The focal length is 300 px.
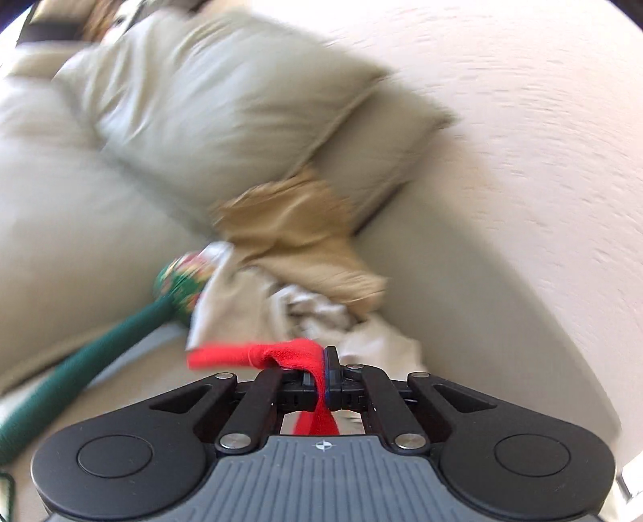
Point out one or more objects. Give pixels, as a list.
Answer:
- red garment (281,353)

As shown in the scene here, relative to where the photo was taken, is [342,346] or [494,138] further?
[494,138]

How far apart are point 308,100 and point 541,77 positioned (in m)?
0.584

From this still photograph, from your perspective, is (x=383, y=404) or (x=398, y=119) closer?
(x=383, y=404)

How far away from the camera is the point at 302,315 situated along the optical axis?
388 mm

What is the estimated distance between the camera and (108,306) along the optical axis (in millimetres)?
254

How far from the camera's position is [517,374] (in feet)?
1.652

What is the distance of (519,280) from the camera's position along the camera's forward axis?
58.1 centimetres

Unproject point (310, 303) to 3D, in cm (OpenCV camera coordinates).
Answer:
(-1.9, 2.7, 38.5)

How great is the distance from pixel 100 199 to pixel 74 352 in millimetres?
268

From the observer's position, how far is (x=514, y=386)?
0.502 m

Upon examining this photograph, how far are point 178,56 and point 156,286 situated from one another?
0.597 meters

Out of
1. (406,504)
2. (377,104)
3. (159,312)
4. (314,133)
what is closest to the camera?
(406,504)

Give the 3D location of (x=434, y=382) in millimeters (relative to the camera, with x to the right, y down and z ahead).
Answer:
(36, 34, 91)

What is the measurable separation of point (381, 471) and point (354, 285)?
0.352m

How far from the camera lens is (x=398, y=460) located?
0.174ft

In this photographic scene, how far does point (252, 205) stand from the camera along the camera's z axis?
410 mm

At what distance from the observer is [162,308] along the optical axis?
0.928 ft
